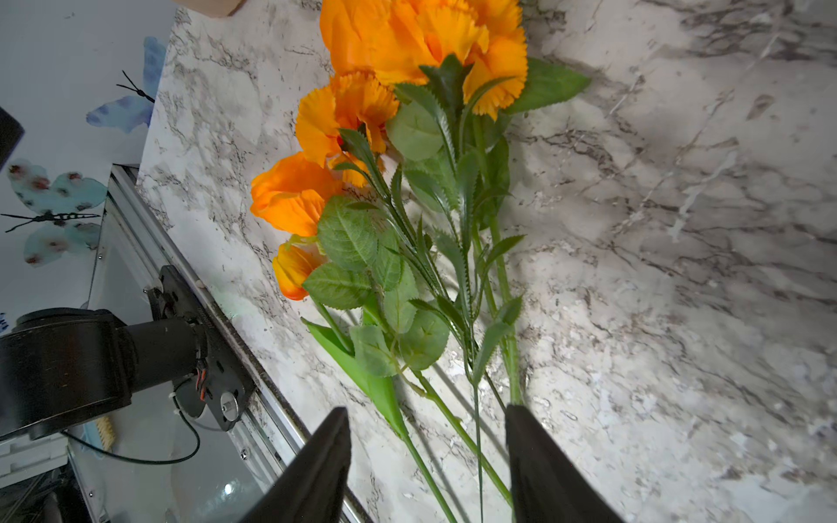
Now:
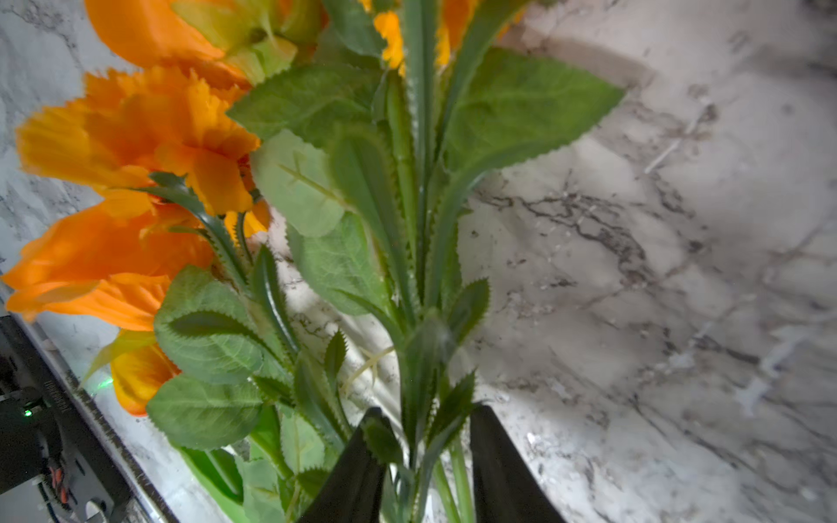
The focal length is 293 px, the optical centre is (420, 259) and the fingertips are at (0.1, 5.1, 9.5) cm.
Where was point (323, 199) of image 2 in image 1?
[429, 139]
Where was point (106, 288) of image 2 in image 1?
[298, 200]
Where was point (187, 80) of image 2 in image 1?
[365, 80]
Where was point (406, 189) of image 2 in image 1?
[478, 131]
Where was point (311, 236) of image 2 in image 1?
[419, 161]
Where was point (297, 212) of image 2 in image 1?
[412, 149]
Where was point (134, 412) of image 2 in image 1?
[290, 294]
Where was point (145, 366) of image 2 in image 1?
[297, 264]
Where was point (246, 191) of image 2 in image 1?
[383, 141]
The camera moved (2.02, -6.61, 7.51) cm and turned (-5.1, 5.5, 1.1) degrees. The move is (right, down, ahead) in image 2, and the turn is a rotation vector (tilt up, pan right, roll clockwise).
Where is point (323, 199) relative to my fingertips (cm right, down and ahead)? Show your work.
Same point in image 1: (429, 139)
Lens distortion: small, but non-square pixels can throw off triangulation
Depth ≈ 8.7 cm
Right of the camera = (x - centre x) × depth / focal length = (323 - 420) × 8.7 / 293 = -2.9 cm
Down from the camera = (y - centre y) × depth / focal length = (199 - 259) × 8.7 / 293 = -1.8 cm
Offset = (right, down, depth) - fingertips = (-2.9, -1.8, 8.7) - (0.1, 5.1, 9.5) = (-3.0, -6.9, -0.8) cm
Would the fingertips close on that exact spot? no
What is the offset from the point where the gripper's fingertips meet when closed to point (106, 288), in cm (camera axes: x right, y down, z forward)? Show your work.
Same point in image 1: (298, 200)
Lens distortion: small
Without the rotation = (298, 200) rotated by (5.1, -5.5, -1.1) degrees = (259, 172)
Disparity in x = 259 - 106 = 153 px
Pixels from centre = 259 - 420 = -161 px
Depth = (focal length × move right - pixels from centre × move ahead) / disparity = (293 × 2.02 - (-161) × 7.51) / 153 = (591.86 - (-1209.11)) / 153 = 1800.97 / 153 = 11.8 cm
Right of the camera = (x - centre x) × depth / focal length = (106 - 420) × 11.8 / 293 = -12.6 cm
Down from the camera = (y - centre y) × depth / focal length = (288 - 259) × 11.8 / 293 = 1.2 cm
Offset = (right, down, depth) - fingertips = (-12.6, 1.2, 11.8) - (0.1, 5.1, 9.5) = (-12.7, -3.9, 2.3) cm
Would the fingertips close on that exact spot? no
